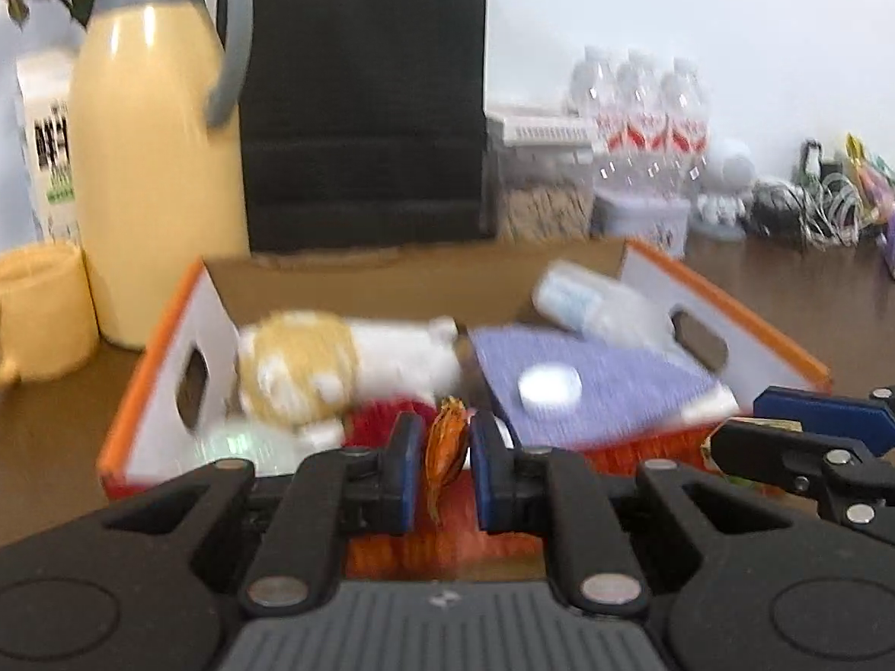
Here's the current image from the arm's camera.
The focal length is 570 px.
- If an object sitting exactly at the photo's centre swapped places with the purple cloth at 602,385, which way would that object move, left or right?
- Right
- If the purple cloth at 602,385 must end up exactly halfway across the photo, which way does it travel, right or left?
- Left
- Which way, right or left in the camera view, would the plush toy at 328,362 need to slide to close the horizontal gap with the white cap at 548,388?
- Right
- With the camera turned upside down around its lens axis, which side of the bottle at 594,301 would the plush toy at 328,362 be on, right or left?
- Right
